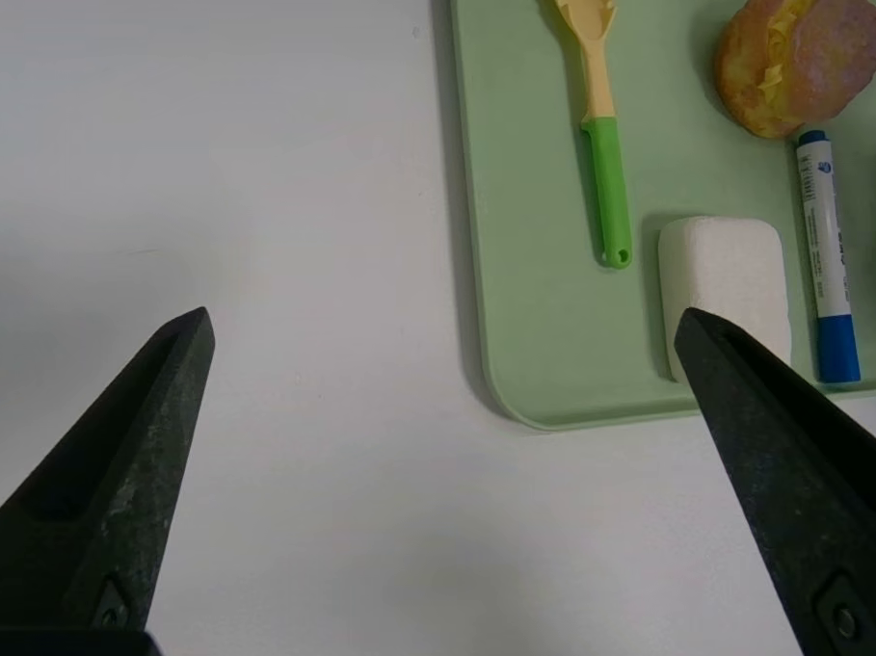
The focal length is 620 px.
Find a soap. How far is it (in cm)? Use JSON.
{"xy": [722, 251], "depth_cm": 31.2}
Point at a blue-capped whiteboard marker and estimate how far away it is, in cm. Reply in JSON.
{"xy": [837, 338], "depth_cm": 34.6}
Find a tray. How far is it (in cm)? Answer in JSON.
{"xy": [571, 321], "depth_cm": 31.6}
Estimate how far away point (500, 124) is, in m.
0.31
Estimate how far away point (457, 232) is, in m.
0.30
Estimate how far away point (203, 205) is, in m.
0.27
